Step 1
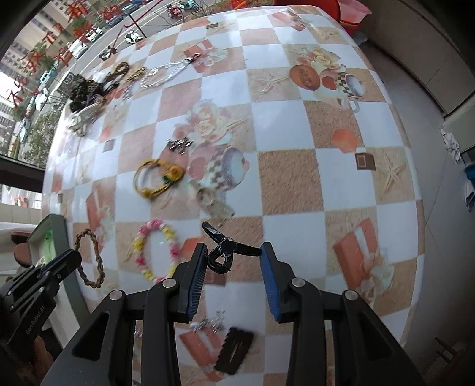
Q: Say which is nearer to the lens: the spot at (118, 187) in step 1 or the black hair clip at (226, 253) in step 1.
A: the black hair clip at (226, 253) in step 1
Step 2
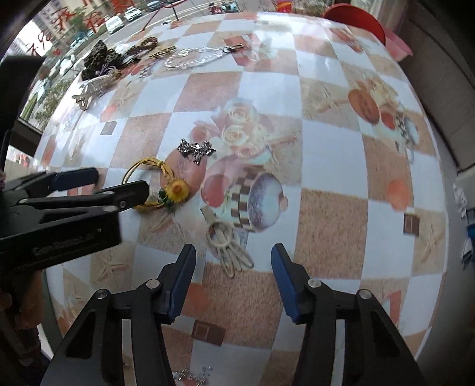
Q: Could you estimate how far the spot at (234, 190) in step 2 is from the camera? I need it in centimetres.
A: Looks like 13.8 cm.
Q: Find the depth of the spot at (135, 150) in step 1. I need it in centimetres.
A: 21.6 cm.
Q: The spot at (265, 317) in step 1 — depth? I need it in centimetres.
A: It's about 16.1 cm away.
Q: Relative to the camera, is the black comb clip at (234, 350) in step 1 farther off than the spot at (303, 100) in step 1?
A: no
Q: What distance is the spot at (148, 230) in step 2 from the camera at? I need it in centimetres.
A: Around 14.1 cm.
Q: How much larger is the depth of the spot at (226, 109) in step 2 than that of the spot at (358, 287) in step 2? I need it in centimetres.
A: Roughly 4.8 cm.
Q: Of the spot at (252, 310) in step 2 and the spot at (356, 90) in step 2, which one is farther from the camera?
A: Looks like the spot at (356, 90) in step 2.
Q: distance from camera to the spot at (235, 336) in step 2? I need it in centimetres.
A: The camera is 11.4 cm from the spot at (235, 336) in step 2.
